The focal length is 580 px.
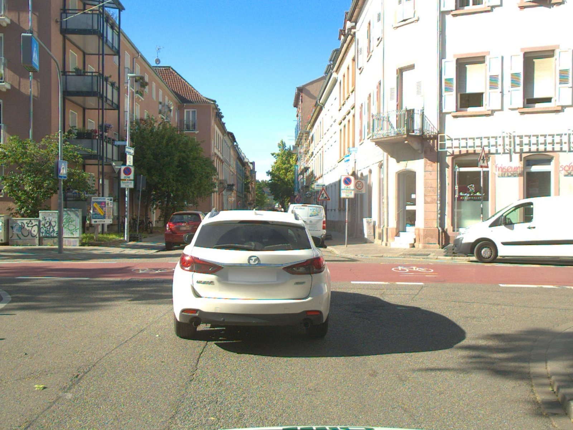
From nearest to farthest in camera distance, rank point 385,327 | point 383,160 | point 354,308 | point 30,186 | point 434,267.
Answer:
point 385,327
point 354,308
point 434,267
point 30,186
point 383,160

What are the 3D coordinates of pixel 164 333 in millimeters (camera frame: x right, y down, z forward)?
(-1325, 1230, 6328)

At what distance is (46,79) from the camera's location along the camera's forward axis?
26274mm

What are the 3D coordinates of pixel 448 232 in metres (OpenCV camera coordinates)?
(6.35, 0.65, 22.46)

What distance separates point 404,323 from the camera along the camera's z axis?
779cm

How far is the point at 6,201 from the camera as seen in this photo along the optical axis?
26.3 meters

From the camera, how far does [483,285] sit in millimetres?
11500

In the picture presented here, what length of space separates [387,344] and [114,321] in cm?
362

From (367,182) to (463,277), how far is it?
17.7 m

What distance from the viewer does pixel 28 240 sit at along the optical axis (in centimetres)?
2265

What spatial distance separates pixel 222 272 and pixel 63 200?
23669 mm

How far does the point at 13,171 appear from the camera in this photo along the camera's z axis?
26146 millimetres

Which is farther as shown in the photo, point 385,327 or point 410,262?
point 410,262

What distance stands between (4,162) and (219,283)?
20.0m

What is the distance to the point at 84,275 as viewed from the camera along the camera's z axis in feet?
42.1

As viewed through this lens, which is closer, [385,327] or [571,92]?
[385,327]

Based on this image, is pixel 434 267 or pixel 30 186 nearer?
pixel 434 267

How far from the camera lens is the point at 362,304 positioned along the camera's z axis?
367 inches

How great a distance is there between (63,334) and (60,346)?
589 mm

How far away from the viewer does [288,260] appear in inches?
236

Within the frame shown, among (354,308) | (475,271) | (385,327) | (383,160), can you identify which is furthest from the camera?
(383,160)

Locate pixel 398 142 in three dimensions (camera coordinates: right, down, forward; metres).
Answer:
(4.63, -2.89, 23.92)

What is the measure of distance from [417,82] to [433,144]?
2523mm
